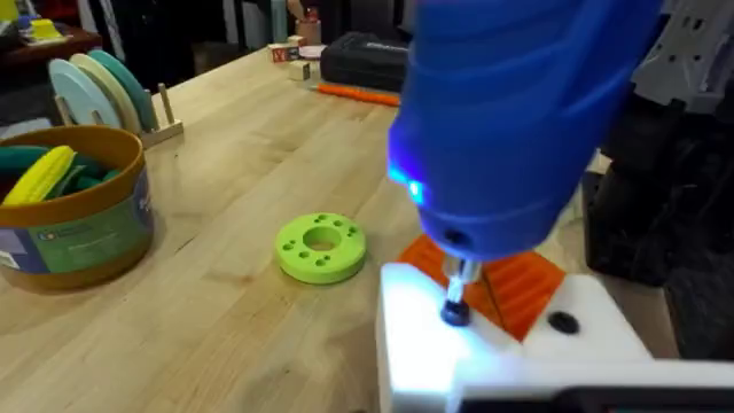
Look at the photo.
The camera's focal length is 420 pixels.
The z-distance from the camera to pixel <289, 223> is 0.425 m.
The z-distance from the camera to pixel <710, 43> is 0.300 m.
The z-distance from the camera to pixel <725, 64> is 0.306 m.
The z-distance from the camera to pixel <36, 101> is 1.743 m.
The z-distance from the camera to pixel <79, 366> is 0.306 m.
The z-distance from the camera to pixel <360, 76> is 0.793 m.
